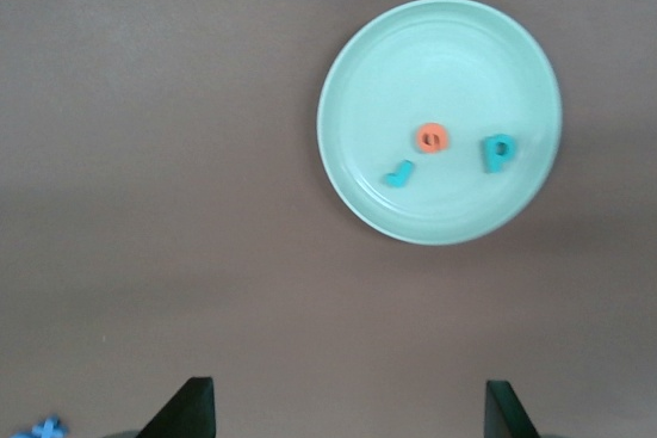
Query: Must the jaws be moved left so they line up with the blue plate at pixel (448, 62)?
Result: no
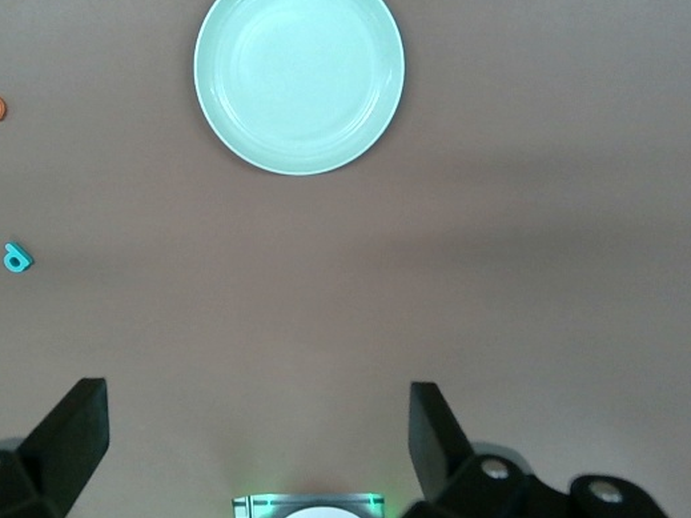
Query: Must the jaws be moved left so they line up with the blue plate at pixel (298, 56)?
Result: no
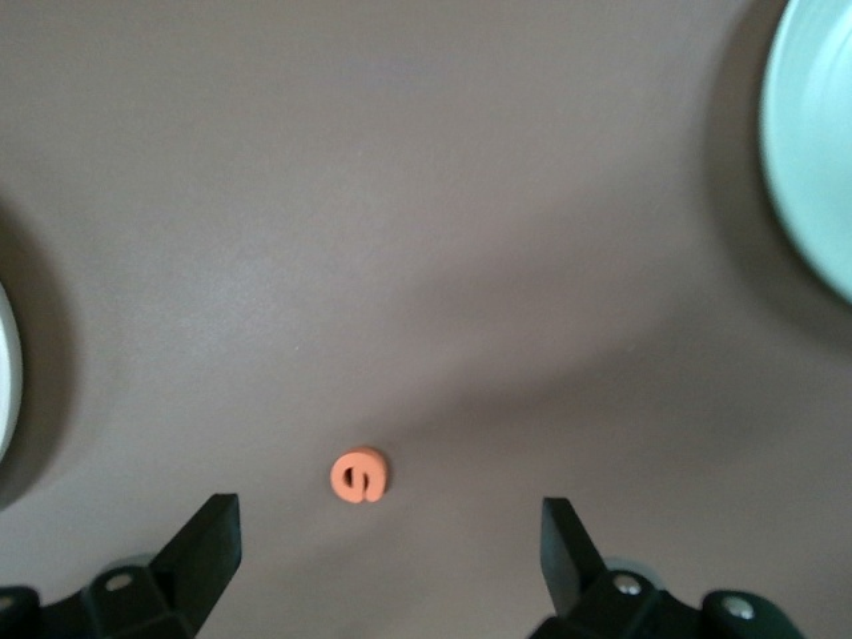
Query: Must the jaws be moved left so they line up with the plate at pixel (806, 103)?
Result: no
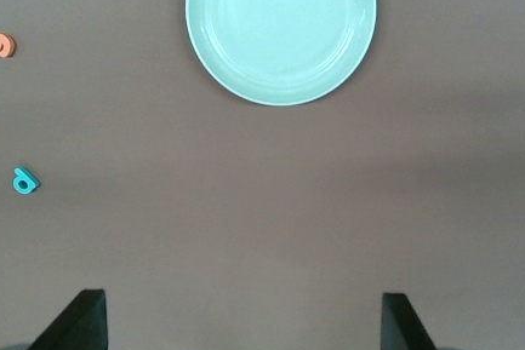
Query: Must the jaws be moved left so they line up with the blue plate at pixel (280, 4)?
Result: no
